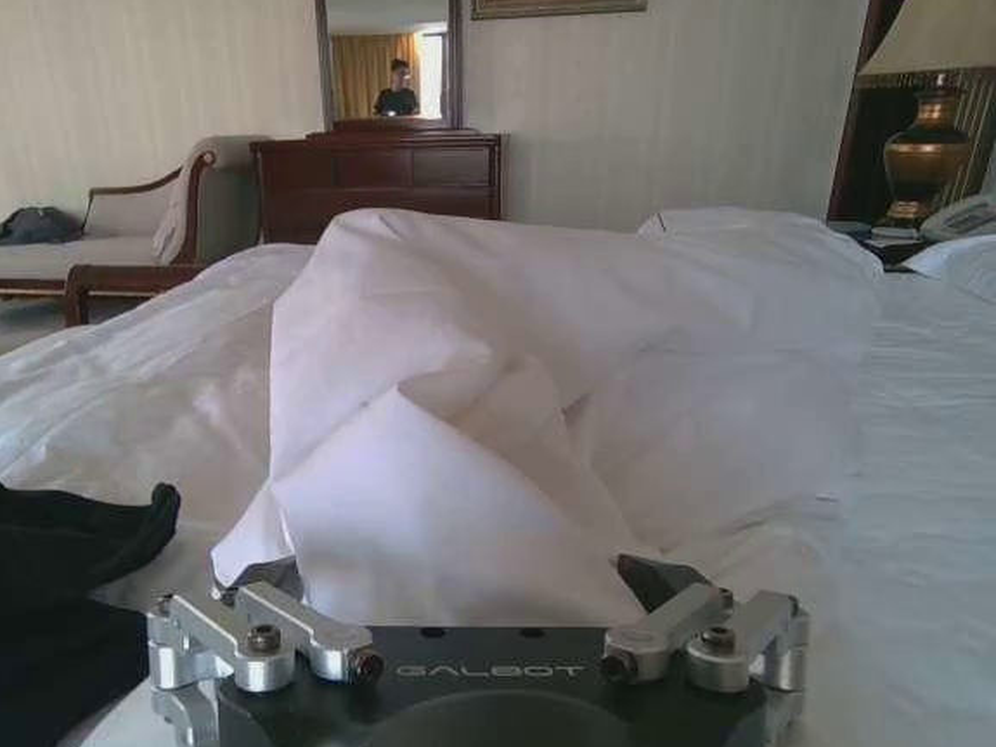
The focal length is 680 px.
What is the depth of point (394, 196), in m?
3.110
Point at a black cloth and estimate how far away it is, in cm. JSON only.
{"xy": [32, 226], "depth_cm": 357.8}
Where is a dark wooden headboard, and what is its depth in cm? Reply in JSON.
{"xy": [324, 174], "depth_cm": 311.9}
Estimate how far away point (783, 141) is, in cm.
318.2
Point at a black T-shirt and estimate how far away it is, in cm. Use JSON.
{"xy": [400, 103], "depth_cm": 336.6}
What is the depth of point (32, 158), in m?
3.818
